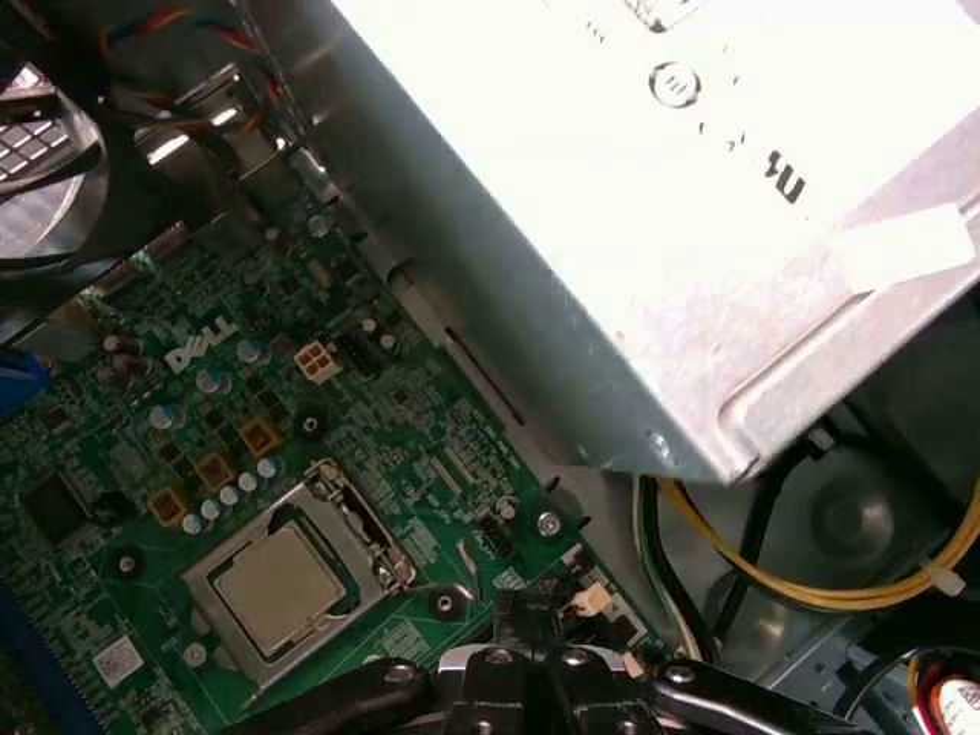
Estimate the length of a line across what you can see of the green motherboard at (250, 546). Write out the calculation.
Real size: about 16.2 cm
Opposite edges: (68, 674), (473, 391)
Size in the image = sqrt((473 - 68)^2 + (674 - 391)^2) = 494 px
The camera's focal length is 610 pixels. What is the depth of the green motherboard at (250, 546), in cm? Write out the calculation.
Distance = focal length * real size / size in the image = 610 * 16.2 / 494 = 20.0 cm
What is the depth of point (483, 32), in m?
0.074
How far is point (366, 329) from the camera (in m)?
0.202
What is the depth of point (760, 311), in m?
0.070
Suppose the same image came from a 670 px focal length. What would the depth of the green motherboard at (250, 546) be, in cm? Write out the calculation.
Distance = focal length * real size / size in the image = 670 * 16.2 / 494 = 22.0 cm
